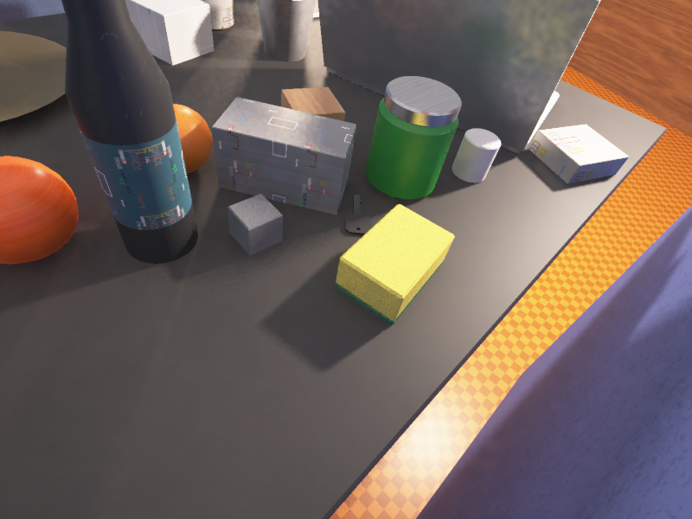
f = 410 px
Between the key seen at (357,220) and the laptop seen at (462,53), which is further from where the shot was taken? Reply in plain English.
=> In terms of distance to the camera, between the laptop seen at (462,53) and the key seen at (357,220) the larger belongs to the laptop.
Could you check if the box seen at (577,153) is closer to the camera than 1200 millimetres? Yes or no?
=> yes
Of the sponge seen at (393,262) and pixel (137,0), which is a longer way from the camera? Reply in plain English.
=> Between the sponge seen at (393,262) and pixel (137,0), the object deeper in the scene is pixel (137,0).
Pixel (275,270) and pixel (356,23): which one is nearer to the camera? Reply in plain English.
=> Between pixel (275,270) and pixel (356,23), the one that comes first in depth is pixel (275,270).
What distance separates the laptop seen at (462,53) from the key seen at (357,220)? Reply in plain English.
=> The vector from the laptop seen at (462,53) to the key seen at (357,220) has a length of 239 millimetres.
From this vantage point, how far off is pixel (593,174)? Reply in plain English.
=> Pixel (593,174) has a depth from the camera of 513 millimetres.
